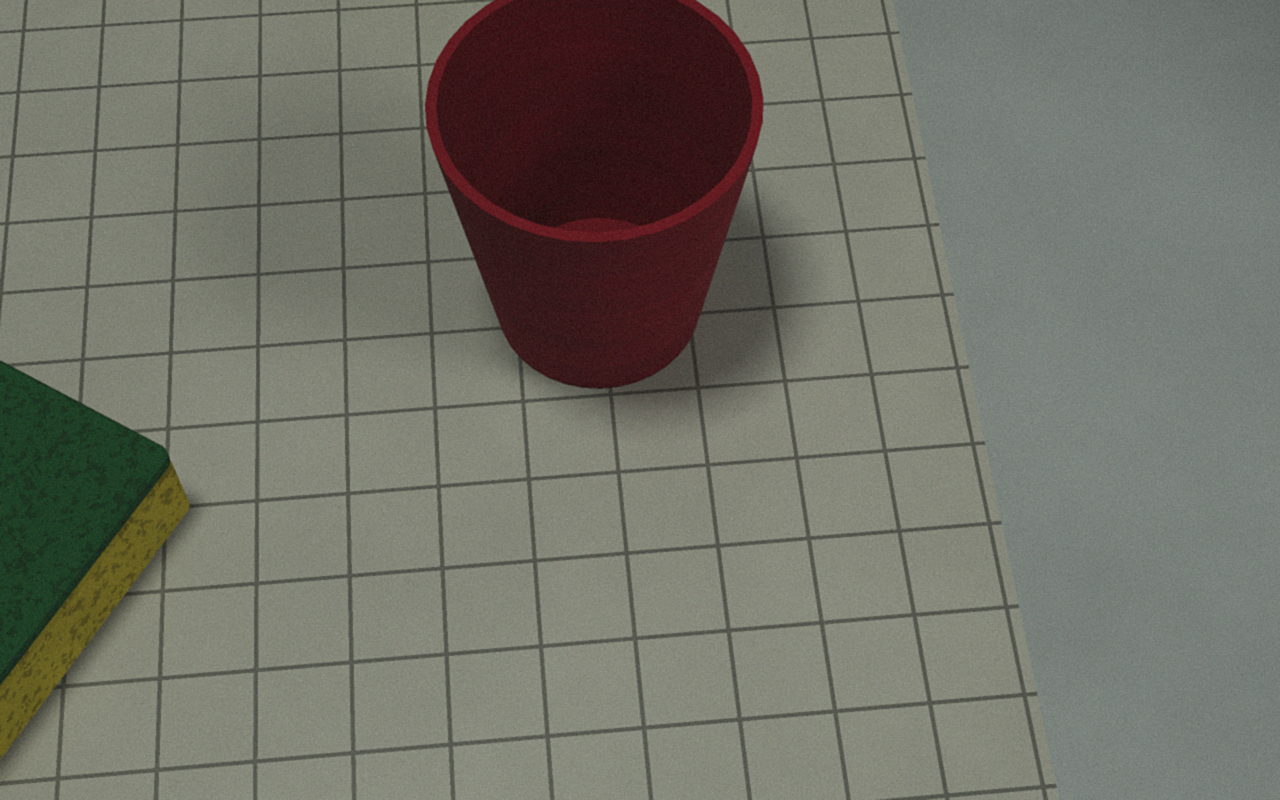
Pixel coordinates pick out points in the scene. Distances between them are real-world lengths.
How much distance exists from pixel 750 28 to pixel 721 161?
117 mm

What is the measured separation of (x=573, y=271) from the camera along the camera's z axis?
0.49m

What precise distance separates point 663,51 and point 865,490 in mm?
138

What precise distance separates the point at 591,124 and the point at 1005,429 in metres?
0.15

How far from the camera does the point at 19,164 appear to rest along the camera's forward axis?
0.61 meters

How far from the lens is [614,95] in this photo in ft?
1.81

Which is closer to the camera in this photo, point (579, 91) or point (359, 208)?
point (579, 91)

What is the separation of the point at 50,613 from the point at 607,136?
0.682 ft

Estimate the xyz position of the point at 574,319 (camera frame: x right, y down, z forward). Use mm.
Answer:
(-18, -22, 522)

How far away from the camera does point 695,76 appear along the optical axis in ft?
1.74

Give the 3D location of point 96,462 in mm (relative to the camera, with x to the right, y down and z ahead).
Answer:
(-147, 17, 516)

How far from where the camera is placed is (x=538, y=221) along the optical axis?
0.58m

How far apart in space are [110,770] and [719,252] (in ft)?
0.71

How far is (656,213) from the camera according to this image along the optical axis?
0.58 m

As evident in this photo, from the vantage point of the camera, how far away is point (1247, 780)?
0.51 metres

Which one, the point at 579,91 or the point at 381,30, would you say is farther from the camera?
the point at 381,30

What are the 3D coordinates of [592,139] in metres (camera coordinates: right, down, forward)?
(-0.014, -0.077, 0.566)

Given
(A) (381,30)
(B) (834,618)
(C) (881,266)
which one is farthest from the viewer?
(A) (381,30)

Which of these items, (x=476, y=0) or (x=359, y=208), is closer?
(x=359, y=208)

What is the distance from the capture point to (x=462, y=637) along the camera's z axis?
1.731ft

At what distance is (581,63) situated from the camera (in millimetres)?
542

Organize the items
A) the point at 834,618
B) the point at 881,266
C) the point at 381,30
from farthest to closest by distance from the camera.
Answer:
the point at 381,30 > the point at 881,266 > the point at 834,618

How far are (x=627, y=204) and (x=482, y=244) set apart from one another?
0.295 ft
